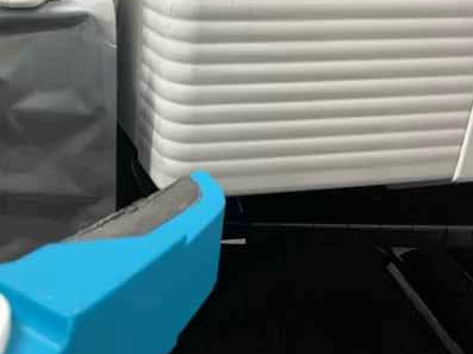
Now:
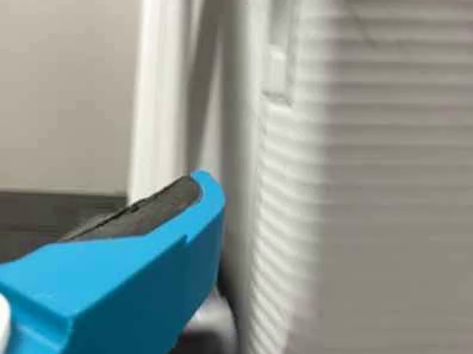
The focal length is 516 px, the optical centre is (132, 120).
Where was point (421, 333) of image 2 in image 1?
out of view
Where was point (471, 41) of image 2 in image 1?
out of view
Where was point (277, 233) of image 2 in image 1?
out of view
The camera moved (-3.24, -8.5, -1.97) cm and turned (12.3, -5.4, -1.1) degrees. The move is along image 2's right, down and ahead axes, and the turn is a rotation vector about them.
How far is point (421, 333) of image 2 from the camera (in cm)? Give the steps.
Match in image 1: out of view, so can't triangulate
Depth by eye ~ 20.1 cm
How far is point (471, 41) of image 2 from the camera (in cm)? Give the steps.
Match in image 1: out of view, so can't triangulate
Depth by eye ~ 18.1 cm
